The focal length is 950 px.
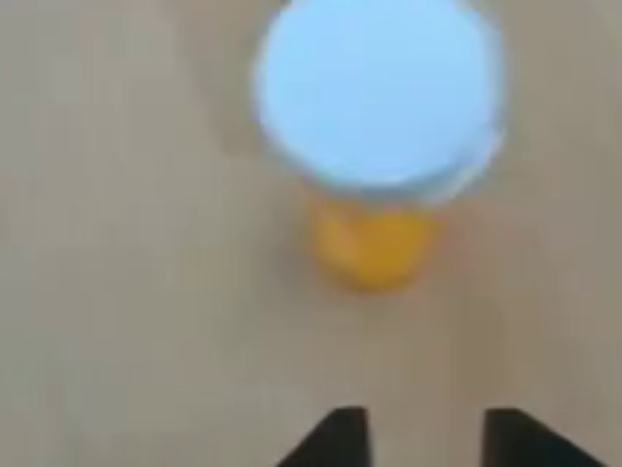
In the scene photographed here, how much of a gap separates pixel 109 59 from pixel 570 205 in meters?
0.086

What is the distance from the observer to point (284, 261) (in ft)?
0.540

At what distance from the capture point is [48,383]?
161mm

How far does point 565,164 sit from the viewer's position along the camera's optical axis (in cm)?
16.6

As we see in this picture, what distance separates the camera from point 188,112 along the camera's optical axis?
173mm

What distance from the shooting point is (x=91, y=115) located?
0.570ft

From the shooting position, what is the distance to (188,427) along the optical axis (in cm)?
15.8

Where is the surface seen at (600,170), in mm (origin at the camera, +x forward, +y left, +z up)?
(165, -50, 11)

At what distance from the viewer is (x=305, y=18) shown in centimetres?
11.0

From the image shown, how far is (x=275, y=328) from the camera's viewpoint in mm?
162

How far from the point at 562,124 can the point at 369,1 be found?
0.226ft

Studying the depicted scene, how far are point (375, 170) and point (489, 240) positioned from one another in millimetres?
64

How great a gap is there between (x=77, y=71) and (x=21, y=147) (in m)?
0.017

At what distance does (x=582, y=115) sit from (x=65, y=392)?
10.1 centimetres

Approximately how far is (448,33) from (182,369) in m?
0.078

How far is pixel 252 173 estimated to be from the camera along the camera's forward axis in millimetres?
169

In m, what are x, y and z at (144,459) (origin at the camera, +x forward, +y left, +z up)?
(0.157, 0.027, -0.038)

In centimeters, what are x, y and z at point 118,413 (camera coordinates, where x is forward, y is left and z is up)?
(15.9, 3.2, -3.0)
